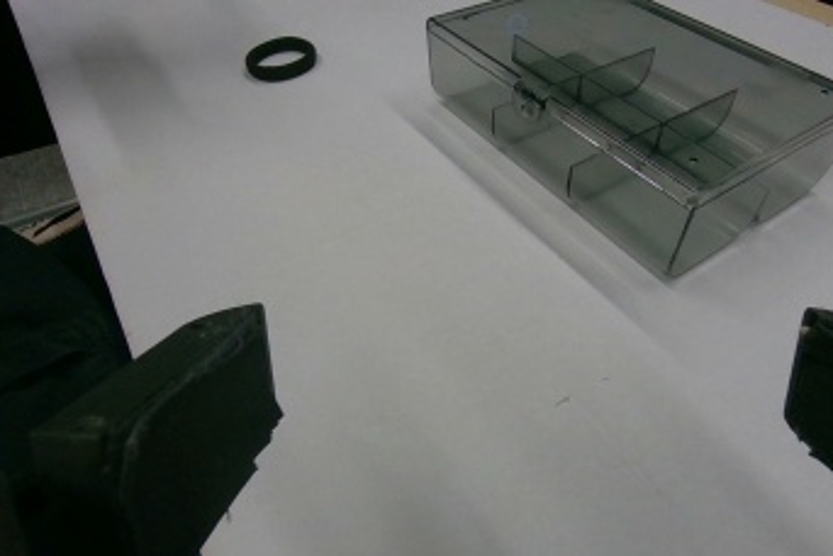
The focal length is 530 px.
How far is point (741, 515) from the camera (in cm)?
16.4
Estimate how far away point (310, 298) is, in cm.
21.8
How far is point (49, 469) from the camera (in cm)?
5.3
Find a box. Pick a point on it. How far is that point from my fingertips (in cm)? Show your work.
Where the fingertips would meet: pixel (525, 322), depth: about 11.2 cm
Box: pixel (675, 130), depth: about 27.2 cm
Forward = object depth - fingertip depth = 27.2 - 11.2 = 16.0 cm
Right of the fingertips: about 9.0 cm
Down from the fingertips: about -8.9 cm
Distance = sqrt(forward^2 + right^2 + down^2) = sqrt(16.0^2 + 9.0^2 + (-8.9)^2) = 20.4 cm
